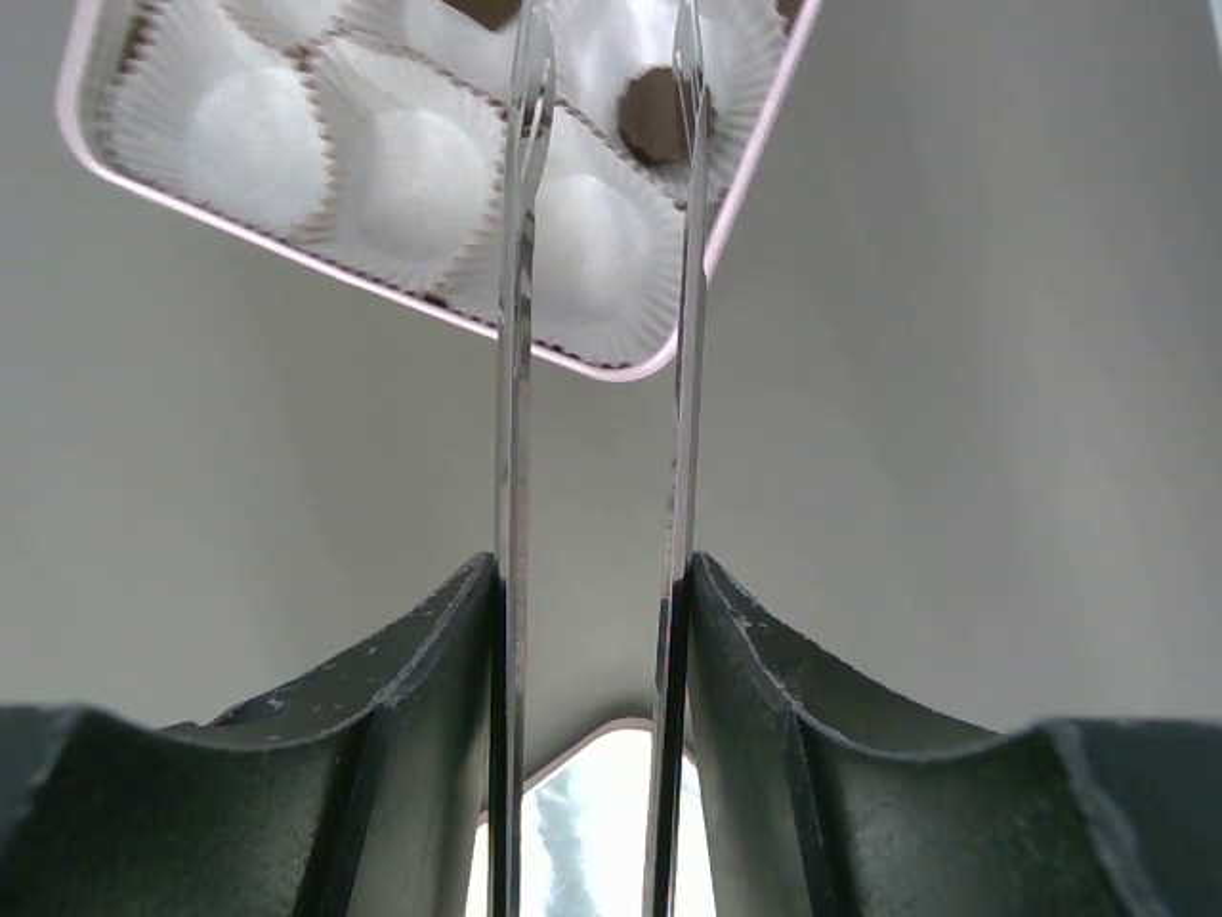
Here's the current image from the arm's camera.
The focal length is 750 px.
Query: Does the paper cup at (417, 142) fall inside the right half of the frame?
Result: no
Query: If this photo were mirrored left to right, would the paper cup end up on the left half?
Result: no
